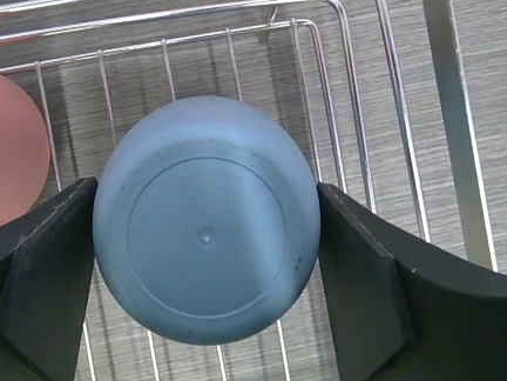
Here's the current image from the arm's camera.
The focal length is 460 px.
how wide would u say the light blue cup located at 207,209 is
Maybe 57 mm.
